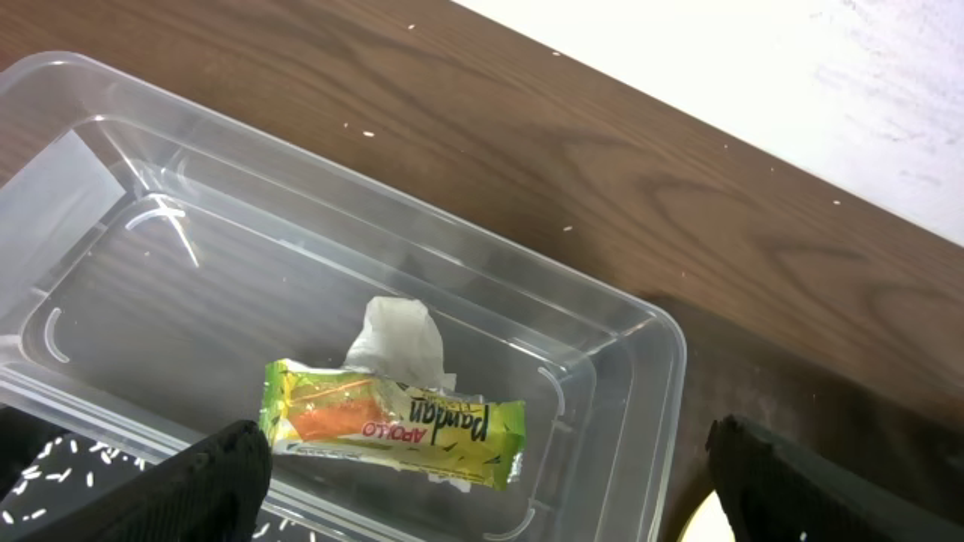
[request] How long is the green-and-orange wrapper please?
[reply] About 5.2 inches.
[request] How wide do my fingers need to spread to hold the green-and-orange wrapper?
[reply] About 1.6 inches.
